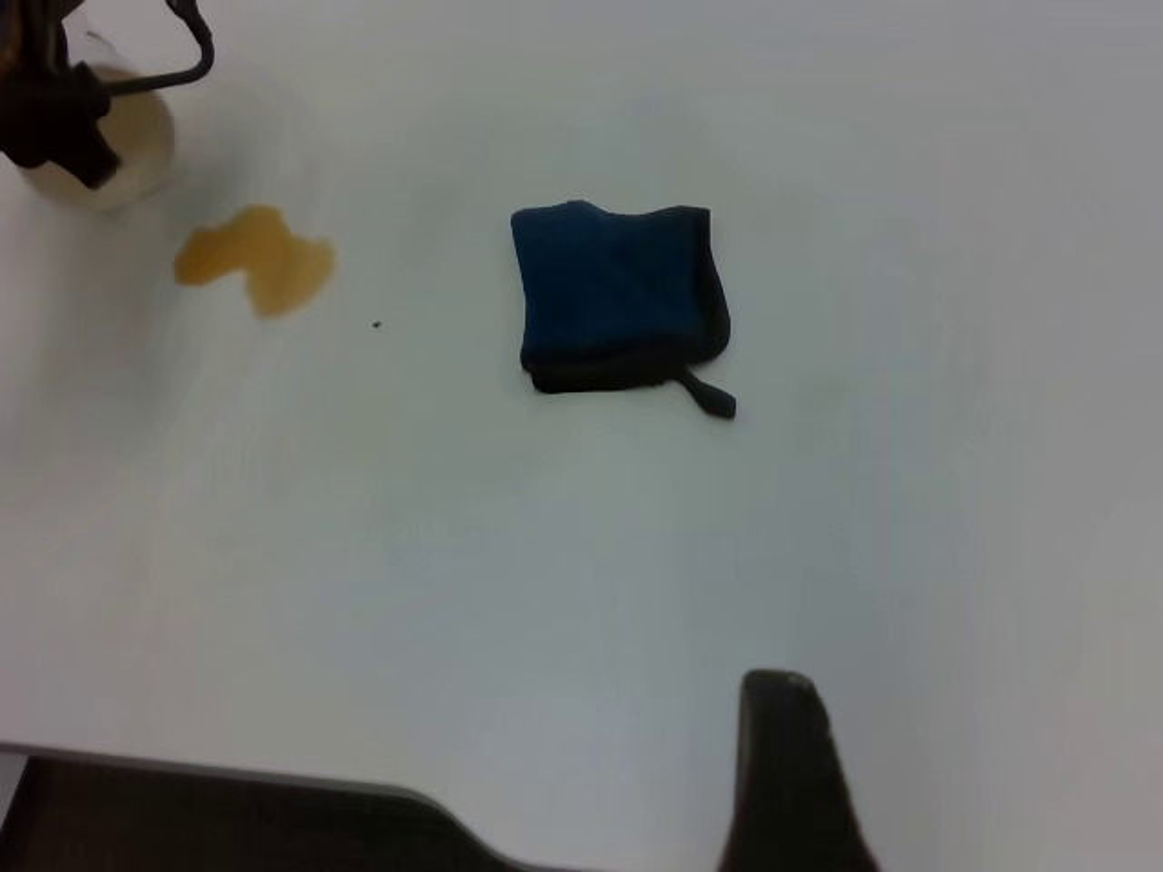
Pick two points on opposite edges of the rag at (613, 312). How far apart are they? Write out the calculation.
Actual size: about 10.5 cm
Edge pixels: (526, 318), (725, 305)
Apparent size = sqrt((725 - 526)^2 + (318 - 305)^2) = 199 px
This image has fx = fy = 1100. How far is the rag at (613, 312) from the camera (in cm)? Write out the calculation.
Distance = focal length * actual size / apparent size = 1100 * 10.5 / 199 = 58.0 cm
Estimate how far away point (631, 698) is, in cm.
48.0
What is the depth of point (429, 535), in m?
0.527
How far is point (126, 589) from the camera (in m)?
0.521
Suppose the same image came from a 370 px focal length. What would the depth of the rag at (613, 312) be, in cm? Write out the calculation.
Distance = focal length * actual size / apparent size = 370 * 10.5 / 199 = 19.5 cm
